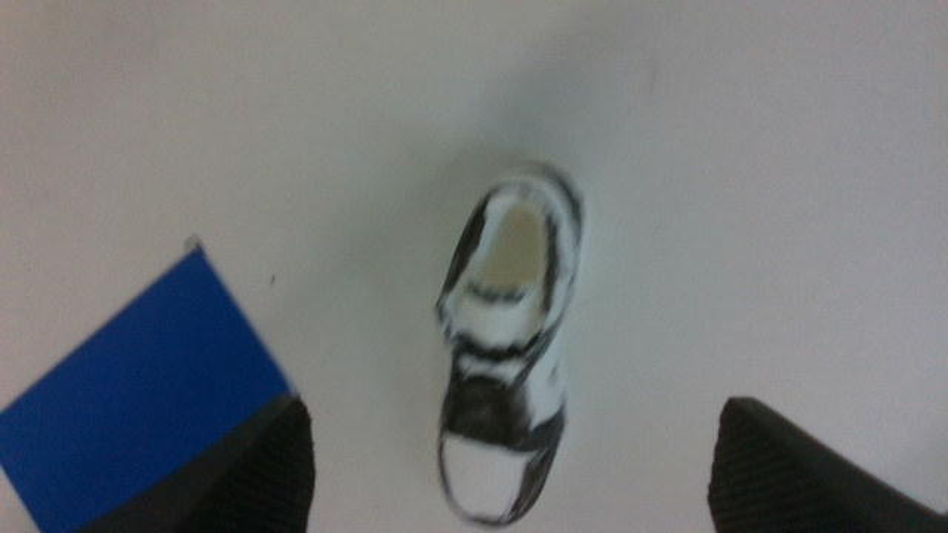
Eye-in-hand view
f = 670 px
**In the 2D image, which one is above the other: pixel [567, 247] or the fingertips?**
In the 2D image, pixel [567, 247] is above the fingertips.

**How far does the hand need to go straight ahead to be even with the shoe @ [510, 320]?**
Something like 119 millimeters.

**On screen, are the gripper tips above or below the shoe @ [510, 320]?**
In the 2D image, the gripper tips are below the shoe @ [510, 320].

